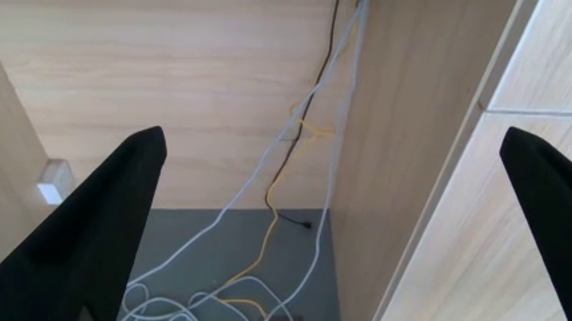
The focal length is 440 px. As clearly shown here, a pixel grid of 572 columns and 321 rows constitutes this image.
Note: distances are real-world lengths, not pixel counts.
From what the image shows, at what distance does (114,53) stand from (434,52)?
0.679 meters

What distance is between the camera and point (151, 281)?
3.787ft

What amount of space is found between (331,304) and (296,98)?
0.518 metres

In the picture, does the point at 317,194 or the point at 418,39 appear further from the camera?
the point at 317,194

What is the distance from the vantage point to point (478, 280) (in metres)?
0.639

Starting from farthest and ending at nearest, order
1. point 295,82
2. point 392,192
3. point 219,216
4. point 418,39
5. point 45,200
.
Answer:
point 219,216 → point 45,200 → point 295,82 → point 392,192 → point 418,39

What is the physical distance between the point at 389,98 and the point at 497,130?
0.277m

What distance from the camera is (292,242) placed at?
48.05 inches

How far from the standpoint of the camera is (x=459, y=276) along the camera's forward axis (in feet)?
2.075

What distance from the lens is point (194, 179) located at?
3.976ft

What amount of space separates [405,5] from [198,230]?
85.1 cm

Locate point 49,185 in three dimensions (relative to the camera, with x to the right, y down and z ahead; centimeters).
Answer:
(-56.2, 6.0, 109.5)

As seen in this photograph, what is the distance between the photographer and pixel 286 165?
115.7 centimetres

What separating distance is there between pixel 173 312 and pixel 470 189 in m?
0.853

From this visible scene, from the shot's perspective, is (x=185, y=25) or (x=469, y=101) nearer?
(x=469, y=101)

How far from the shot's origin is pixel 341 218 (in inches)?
42.63

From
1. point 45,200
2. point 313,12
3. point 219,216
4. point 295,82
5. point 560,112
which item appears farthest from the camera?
point 219,216

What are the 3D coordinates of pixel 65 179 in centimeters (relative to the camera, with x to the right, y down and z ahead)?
(-54.9, 5.0, 114.6)

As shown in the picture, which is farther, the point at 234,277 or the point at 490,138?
the point at 234,277

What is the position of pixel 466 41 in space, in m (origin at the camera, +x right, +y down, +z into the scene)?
(0.178, -0.116, 0.433)

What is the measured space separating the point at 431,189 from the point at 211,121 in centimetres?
65.5

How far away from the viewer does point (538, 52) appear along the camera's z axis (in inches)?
14.06

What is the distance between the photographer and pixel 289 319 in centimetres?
109.3
